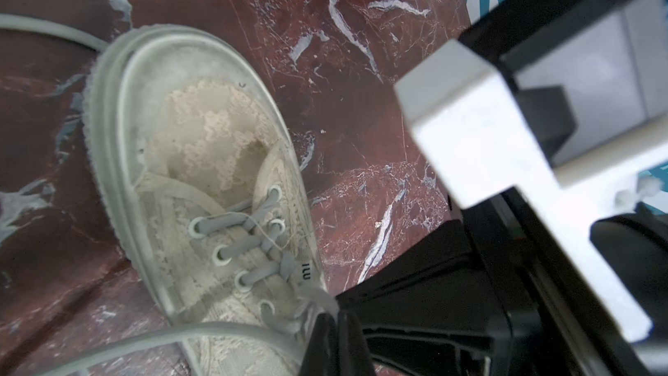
Must the jaws be moved left so they line up with the shoe near (188, 142)? Answer yes or no.
Yes

gripper pushed 3.7 cm where it points... still short of the shoe near (188, 142)? Answer yes or no.
Yes

Camera frame question: should the TCP go up or down to point at the shoe near (188, 142)?
Up

